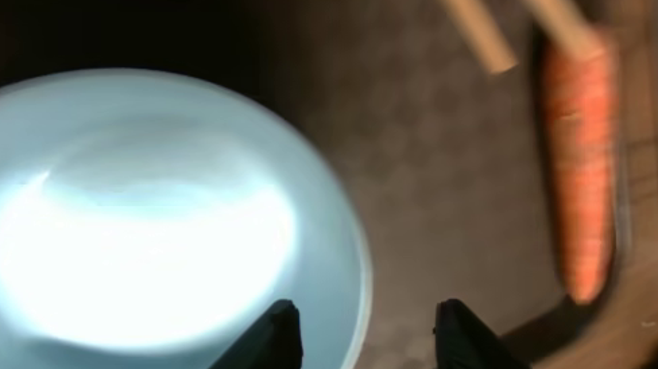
Input: how far to strafe and how far to raise or lower to aim at the orange carrot at <580, 96>
Output: To line the gripper up with the orange carrot at <580, 96>, it should move 9 centimeters right and 2 centimeters up.
Input: How far is it, along the gripper's heading, from the fingertips to the orange carrot at <580, 96>?
Output: The orange carrot at <580, 96> lies ahead of the gripper tips, along the gripper axis, by 10 centimeters.
